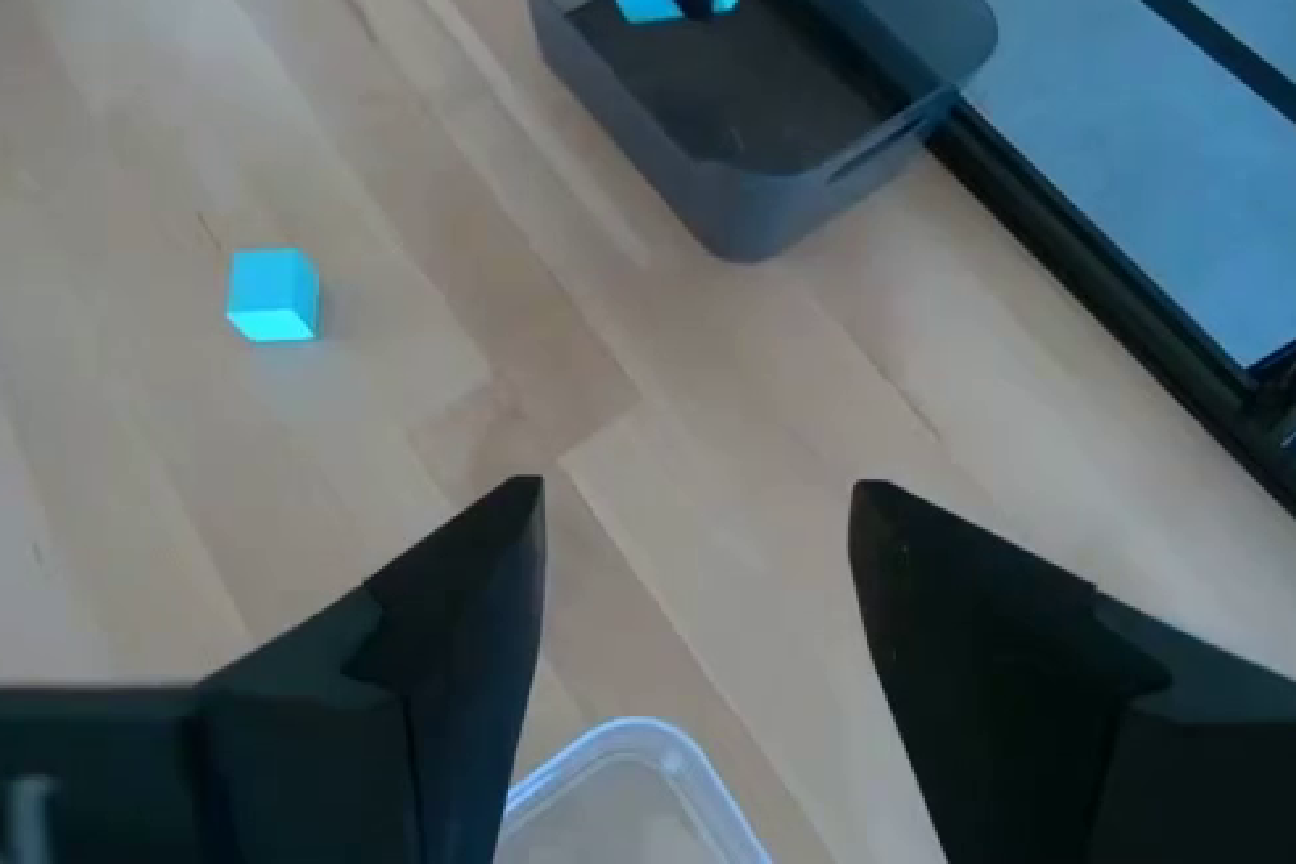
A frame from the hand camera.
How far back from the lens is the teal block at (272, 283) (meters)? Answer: 0.365 m.
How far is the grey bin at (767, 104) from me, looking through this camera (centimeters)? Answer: 43.6 cm.
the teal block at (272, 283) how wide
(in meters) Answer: 0.036 m.
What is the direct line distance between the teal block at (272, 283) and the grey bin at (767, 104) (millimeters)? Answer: 258 mm.
